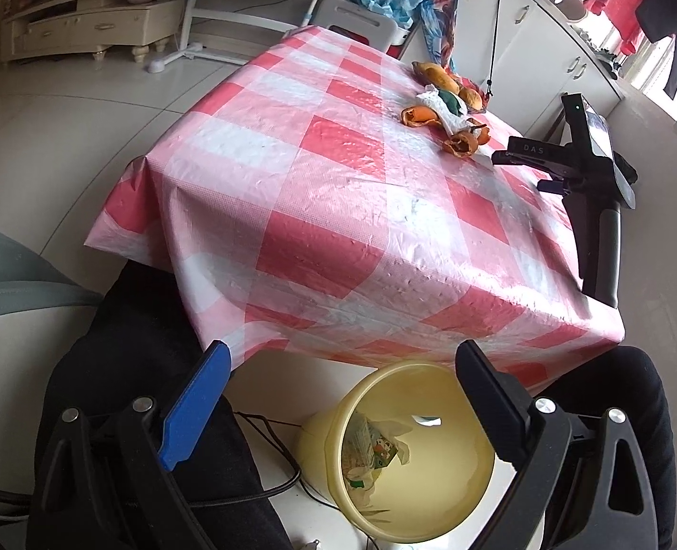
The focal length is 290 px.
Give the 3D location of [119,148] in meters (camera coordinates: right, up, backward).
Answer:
(-0.629, 0.352, -0.610)

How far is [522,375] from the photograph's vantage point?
308mm

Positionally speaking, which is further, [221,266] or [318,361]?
[318,361]

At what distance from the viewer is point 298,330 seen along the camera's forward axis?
243 millimetres

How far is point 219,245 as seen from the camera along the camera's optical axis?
0.477 ft

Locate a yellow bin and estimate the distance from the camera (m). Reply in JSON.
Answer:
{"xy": [405, 458], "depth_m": 0.401}

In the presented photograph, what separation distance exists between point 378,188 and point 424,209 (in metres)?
0.03

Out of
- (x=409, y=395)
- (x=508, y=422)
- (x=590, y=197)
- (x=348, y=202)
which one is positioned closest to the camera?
(x=508, y=422)

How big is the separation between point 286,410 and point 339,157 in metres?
0.43

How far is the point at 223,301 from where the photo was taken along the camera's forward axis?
0.664ft

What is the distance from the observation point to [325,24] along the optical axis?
88.8cm

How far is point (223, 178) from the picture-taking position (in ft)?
0.39

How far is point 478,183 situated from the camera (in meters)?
0.24

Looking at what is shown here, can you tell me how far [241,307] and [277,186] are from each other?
0.386 feet

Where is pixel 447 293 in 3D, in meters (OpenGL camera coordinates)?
(0.060, -0.011, -0.155)

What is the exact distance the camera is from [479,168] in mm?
262

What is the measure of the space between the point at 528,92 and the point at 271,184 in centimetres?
154.7

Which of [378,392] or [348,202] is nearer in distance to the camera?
[348,202]
